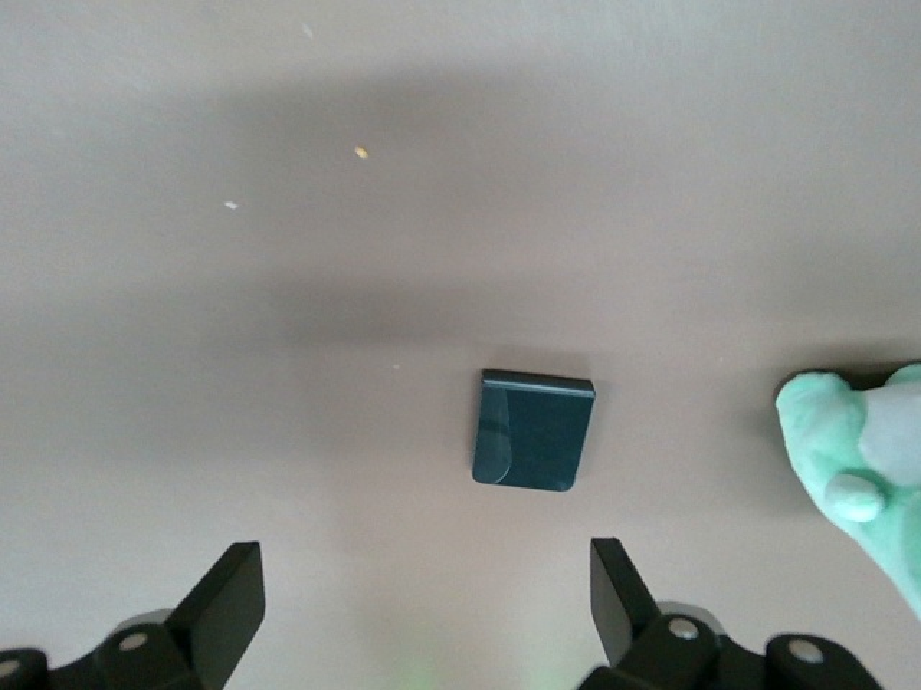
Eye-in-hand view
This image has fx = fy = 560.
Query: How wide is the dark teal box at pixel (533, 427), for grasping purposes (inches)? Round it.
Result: Roughly 3 inches.
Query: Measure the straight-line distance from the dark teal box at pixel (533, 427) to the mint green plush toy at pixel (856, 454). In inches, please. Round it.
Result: Roughly 7 inches.
